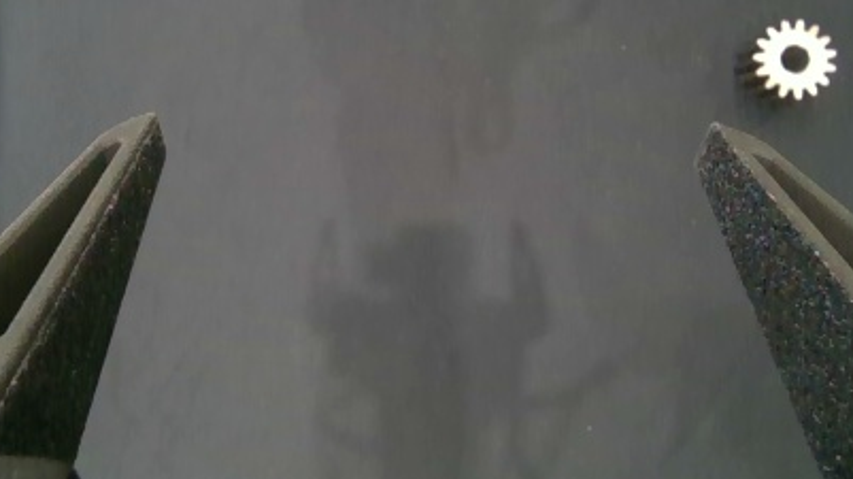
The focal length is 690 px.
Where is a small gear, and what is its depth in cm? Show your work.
Pixel: (792, 56)
Edge pixels: (790, 23), (799, 99)
Size in the image = sqrt((799 - 790)^2 + (99 - 23)^2) = 77 px
True size ≈ 4.2 cm
Depth = focal length * true size / size in the image = 690 * 4.2 / 77 = 37.6 cm
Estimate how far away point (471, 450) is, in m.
0.391
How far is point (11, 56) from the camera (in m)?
0.430
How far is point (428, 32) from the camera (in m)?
0.408
